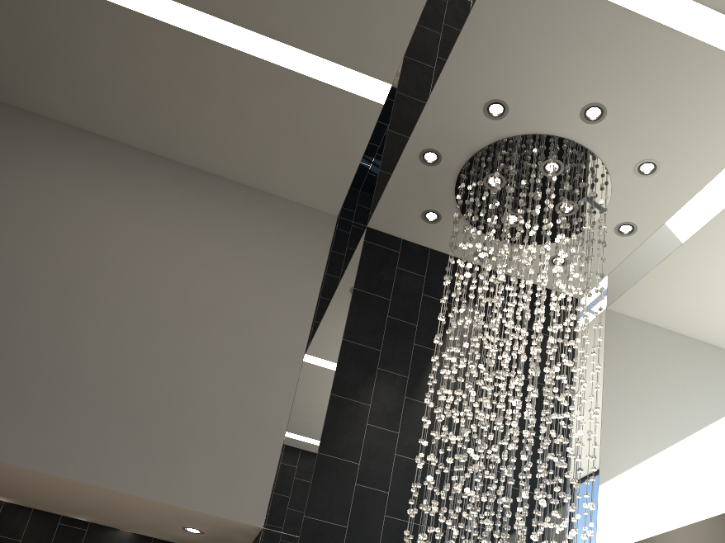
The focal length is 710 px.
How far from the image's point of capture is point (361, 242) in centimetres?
703

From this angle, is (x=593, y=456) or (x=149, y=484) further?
(x=149, y=484)

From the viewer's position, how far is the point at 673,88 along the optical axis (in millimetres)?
5425

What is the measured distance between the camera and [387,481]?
5771 mm

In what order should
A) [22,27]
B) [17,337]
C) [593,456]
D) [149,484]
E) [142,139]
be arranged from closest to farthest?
[593,456] → [149,484] → [17,337] → [22,27] → [142,139]

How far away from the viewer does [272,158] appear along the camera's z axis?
21.9ft

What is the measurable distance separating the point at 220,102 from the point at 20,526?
13.2 ft

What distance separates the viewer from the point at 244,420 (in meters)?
5.71

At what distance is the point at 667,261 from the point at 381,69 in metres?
3.19

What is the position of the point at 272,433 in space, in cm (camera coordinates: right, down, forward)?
(-74, 131, 571)

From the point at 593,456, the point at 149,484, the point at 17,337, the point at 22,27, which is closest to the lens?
the point at 593,456

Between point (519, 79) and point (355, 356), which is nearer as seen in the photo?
point (519, 79)

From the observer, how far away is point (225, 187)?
22.7 ft

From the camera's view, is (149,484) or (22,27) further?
(22,27)

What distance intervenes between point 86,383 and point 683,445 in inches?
219

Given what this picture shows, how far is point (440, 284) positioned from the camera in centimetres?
704

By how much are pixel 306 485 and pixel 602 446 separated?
2.91m

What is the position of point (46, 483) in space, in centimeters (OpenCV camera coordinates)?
(-244, 161, 526)

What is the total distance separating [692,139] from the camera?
5.72 m

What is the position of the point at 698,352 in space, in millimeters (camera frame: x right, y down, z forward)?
(3552, 853, 7554)

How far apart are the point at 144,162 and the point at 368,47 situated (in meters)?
2.42

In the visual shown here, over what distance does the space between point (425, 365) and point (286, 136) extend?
2.31 m

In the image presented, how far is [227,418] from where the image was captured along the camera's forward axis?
18.6 ft
